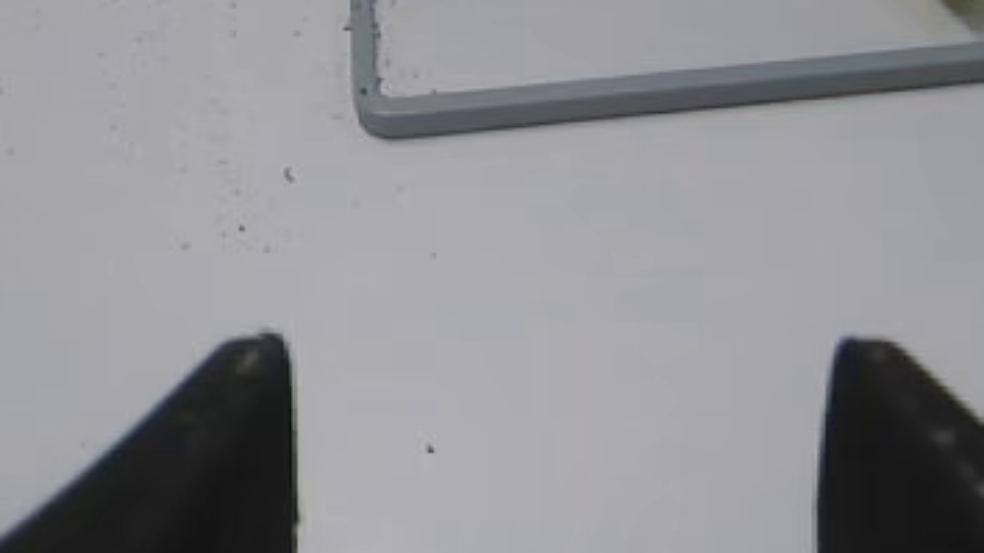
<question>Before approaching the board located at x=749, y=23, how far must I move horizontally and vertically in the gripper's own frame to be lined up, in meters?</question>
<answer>0.065 to the right; 0.062 down</answer>
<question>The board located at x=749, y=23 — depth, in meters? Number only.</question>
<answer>0.432</answer>
